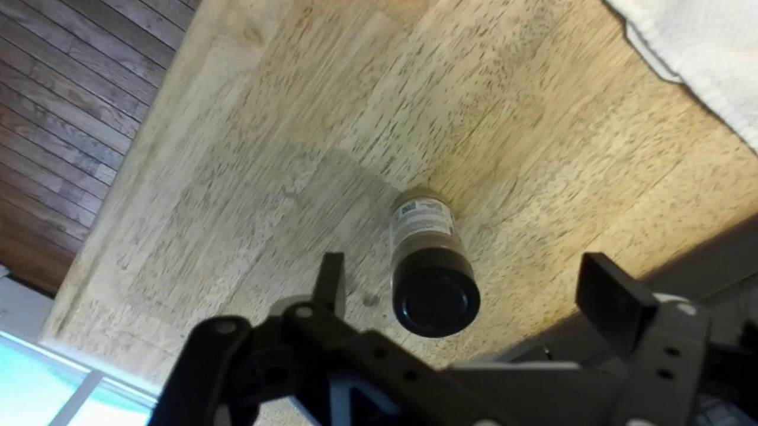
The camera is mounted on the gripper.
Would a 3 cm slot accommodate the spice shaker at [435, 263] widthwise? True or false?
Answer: false
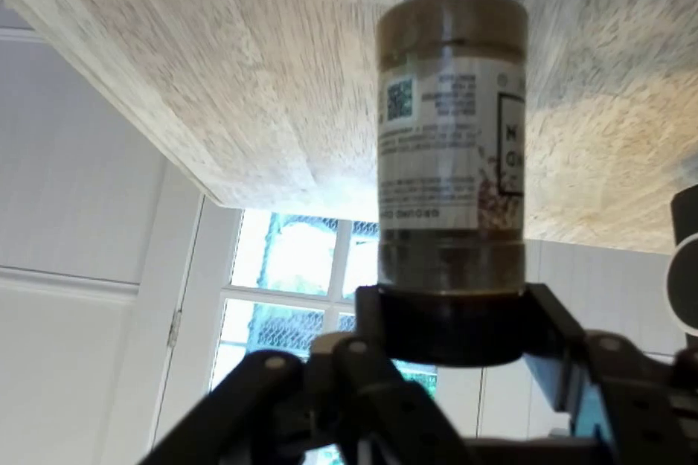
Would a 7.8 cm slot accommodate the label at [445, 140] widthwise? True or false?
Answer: true
